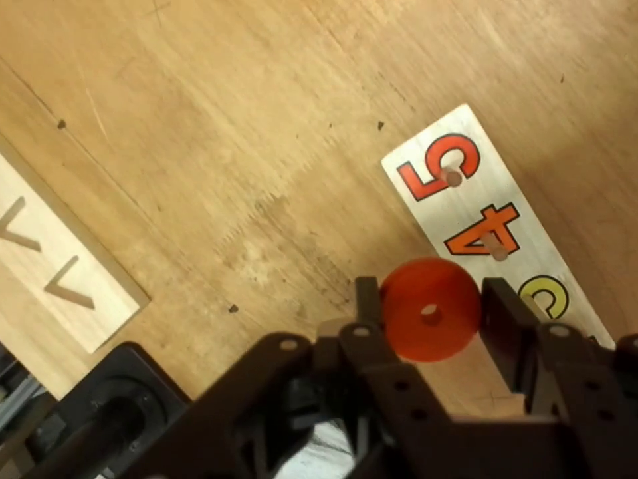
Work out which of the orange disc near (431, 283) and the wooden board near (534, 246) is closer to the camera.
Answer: The orange disc sits closer.
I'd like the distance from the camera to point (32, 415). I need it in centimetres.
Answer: I'd estimate 154.7 cm.
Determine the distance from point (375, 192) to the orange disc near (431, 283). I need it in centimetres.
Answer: Around 12.3 cm, point to point.
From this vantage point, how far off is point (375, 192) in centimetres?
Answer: About 27.5 cm.
